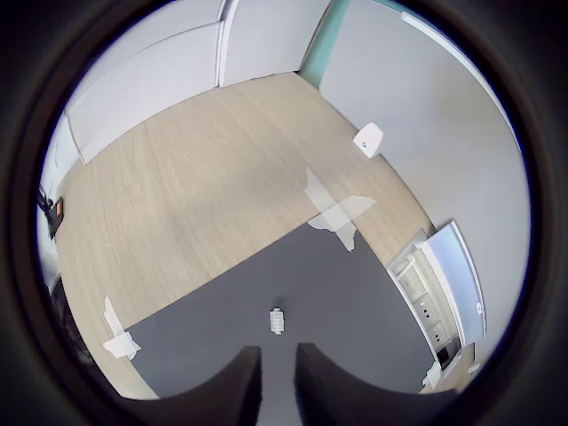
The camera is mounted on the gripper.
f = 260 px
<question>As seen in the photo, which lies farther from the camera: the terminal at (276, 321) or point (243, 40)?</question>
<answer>Point (243, 40)</answer>
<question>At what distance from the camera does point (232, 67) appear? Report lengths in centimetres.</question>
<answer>37.9 centimetres</answer>
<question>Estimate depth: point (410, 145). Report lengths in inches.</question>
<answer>12.5 inches</answer>
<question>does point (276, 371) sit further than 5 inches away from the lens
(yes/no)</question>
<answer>Yes</answer>
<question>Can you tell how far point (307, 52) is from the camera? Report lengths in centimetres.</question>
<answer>42.6 centimetres</answer>
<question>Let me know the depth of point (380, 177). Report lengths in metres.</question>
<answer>0.388 metres</answer>
